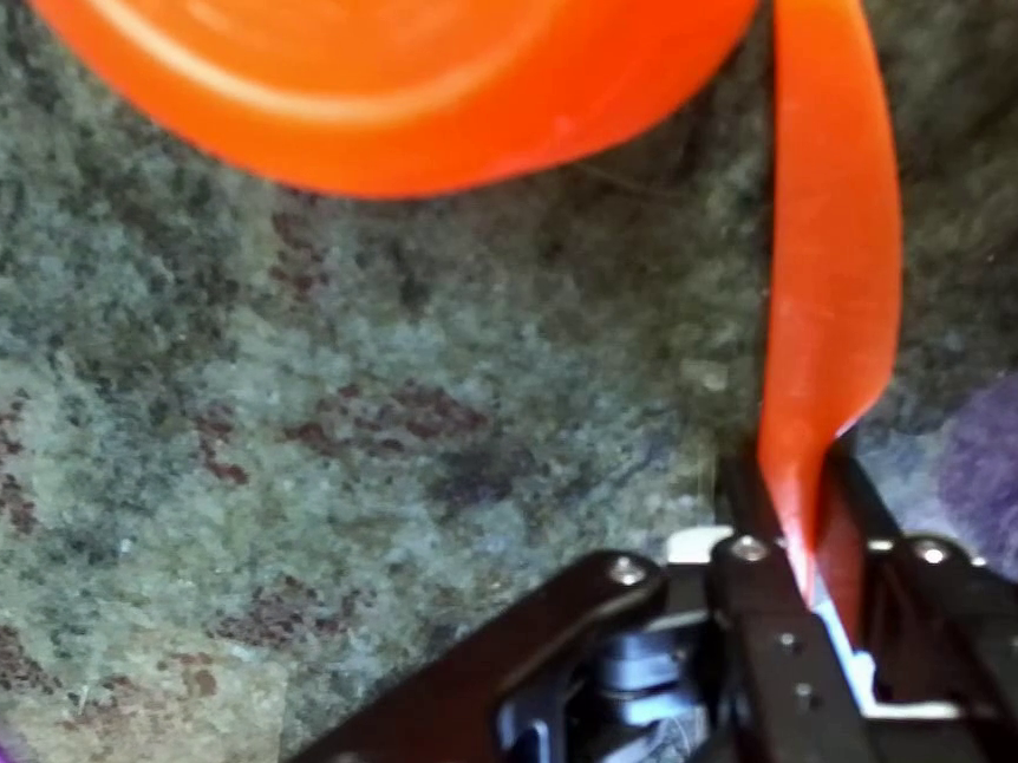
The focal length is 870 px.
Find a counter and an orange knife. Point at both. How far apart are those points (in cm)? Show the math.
Counter: pixel (397, 378), depth ~ 16.8 cm
Orange knife: pixel (835, 236), depth ~ 14.8 cm
Difference in the image plane ~ 8.3 cm
Depth difference = 16.8 - 14.8 = 2.0 cm
Distance = sqrt(difference in the image plane**2 + depth difference**2) = sqrt(8.3**2 + 2.0**2) = 8.5 cm
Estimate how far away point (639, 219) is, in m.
0.150
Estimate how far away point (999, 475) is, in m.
0.168
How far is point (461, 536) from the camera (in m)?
0.184
